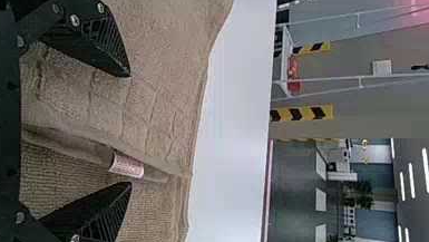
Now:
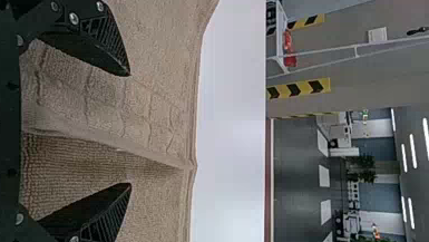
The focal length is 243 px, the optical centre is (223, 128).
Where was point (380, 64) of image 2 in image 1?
[384, 96]
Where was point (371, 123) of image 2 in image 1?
[370, 148]
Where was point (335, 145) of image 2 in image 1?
[334, 169]
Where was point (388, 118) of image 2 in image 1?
[387, 145]
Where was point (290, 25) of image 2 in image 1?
[295, 50]
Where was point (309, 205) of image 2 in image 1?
[304, 229]
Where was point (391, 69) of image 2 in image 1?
[394, 102]
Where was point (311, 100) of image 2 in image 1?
[312, 126]
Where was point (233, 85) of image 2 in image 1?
[235, 130]
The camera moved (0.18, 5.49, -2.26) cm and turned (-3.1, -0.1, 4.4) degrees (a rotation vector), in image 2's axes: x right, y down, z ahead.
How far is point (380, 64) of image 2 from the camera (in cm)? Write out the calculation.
Same point in image 1: (384, 96)
Lens distortion: small
Without the rotation = (384, 96) rotated by (3.1, 0.1, -4.4) degrees = (383, 70)
Parallax in y = 70 - 64 = 6 px, too small to triangulate
Estimated depth ≈ 181.6 cm
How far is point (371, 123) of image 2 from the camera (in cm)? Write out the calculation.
Same point in image 1: (370, 148)
Lens distortion: small
Without the rotation = (370, 148) rotated by (3.1, 0.1, -4.4) degrees = (371, 124)
Parallax in y = 124 - 123 = 1 px, too small to triangulate
Estimated depth ≈ 1181.9 cm
